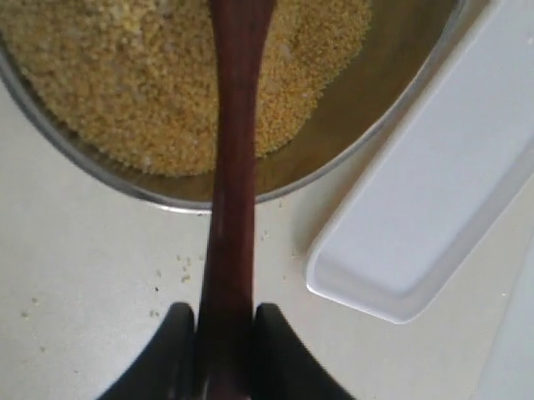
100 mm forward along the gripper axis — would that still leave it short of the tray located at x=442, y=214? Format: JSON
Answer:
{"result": true}
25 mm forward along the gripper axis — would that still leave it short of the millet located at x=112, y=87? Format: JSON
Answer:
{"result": false}
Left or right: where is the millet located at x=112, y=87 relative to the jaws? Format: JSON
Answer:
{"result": "left"}
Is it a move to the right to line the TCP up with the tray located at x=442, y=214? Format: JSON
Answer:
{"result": true}
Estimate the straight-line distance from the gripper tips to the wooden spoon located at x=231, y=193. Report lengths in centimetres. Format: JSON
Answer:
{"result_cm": 3.9}
